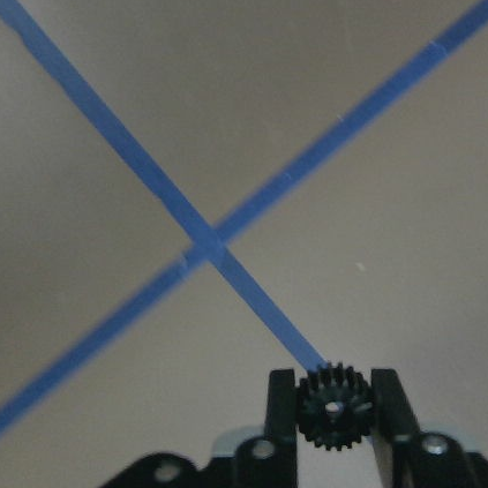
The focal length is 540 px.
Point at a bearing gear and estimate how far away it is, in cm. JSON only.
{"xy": [335, 415], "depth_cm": 13.4}
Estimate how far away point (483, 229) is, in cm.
26.3
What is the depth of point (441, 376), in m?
0.272
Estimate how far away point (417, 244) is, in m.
0.260
